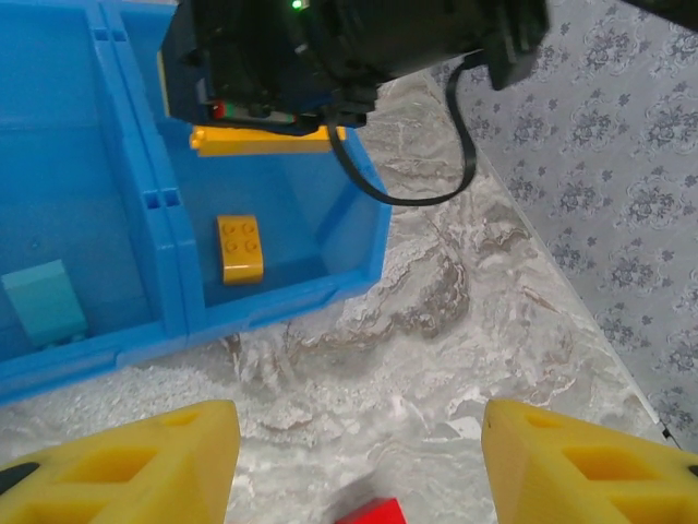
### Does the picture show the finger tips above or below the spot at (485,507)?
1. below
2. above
2

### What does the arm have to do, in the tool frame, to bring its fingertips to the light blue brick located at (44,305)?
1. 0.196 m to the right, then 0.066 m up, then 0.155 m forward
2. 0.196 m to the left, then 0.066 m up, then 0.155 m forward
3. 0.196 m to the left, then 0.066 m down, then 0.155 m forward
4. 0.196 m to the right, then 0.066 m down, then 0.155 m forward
3

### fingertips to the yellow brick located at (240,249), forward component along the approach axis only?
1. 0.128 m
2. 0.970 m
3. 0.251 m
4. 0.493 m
3

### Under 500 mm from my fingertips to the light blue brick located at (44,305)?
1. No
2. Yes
2

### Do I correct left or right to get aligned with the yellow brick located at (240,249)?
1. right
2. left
2

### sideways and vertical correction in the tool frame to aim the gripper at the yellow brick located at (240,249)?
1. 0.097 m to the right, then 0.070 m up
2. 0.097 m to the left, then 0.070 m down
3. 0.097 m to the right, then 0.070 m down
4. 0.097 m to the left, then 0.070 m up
2

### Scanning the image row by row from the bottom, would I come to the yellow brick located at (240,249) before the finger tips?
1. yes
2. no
2

